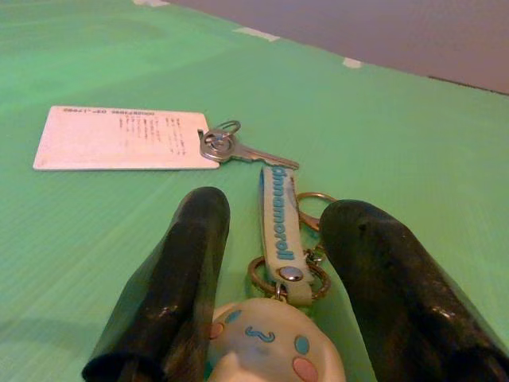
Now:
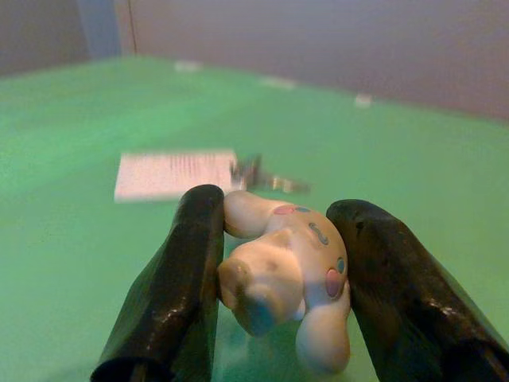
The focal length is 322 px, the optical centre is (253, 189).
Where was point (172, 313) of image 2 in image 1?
on the gripper
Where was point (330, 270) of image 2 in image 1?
moved
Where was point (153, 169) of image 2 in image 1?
[93, 130]
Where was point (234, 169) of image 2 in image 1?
[204, 138]
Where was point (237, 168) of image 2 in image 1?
[208, 137]
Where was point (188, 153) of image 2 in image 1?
[144, 111]
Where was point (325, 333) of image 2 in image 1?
moved
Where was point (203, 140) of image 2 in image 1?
[165, 95]
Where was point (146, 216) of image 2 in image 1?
[78, 200]
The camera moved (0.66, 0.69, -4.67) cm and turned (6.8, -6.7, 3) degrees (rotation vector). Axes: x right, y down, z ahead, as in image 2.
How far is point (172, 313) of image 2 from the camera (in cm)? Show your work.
Same point in image 1: it moves with the camera, so can't triangulate
Estimated depth ~ 5.6 cm
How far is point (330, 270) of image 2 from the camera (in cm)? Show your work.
Same point in image 1: it moved, so can't triangulate
Estimated depth ~ 7.5 cm
